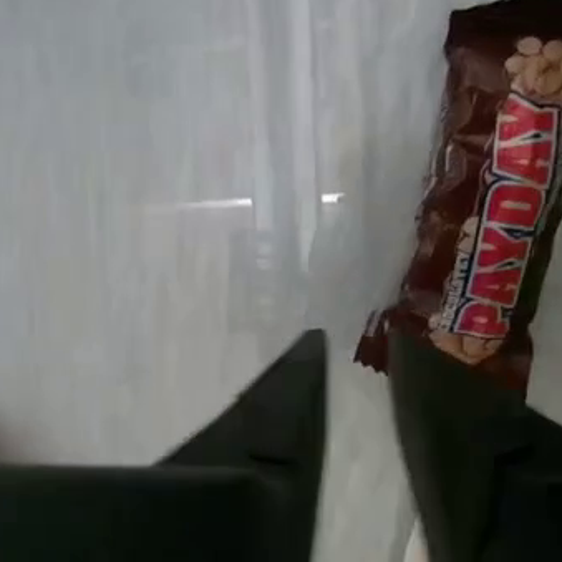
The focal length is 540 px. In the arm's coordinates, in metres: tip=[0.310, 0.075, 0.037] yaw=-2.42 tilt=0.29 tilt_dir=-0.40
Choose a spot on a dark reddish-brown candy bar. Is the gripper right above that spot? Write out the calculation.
Dark reddish-brown candy bar: at (504, 198)
Where the gripper would land: (368, 330)
Offset right in the picture ≈ 0.029 m
Offset up in the picture ≈ 0.033 m
Picture right, in the arm's axes = (cos(yaw), sin(yaw)) = (cos(-2.42), sin(-2.42)) = (-0.751, -0.661)
Picture up, in the arm's axes = (-sin(yaw), cos(yaw)) = (0.661, -0.751)
Move = offset right * picture right + offset up * picture up = 0.029 * (-0.751, -0.661) + 0.033 * (0.661, -0.751) = (0.000, -0.044) m
New position = tip + move = (0.310, 0.075) + (0.000, -0.044) = (0.310, 0.031) m
Distance to move = sqrt(0.000^2 + (-0.044)^2) = 0.044 m
Lined up (within 0.02 m)? 0.044 >= 0.02, so no
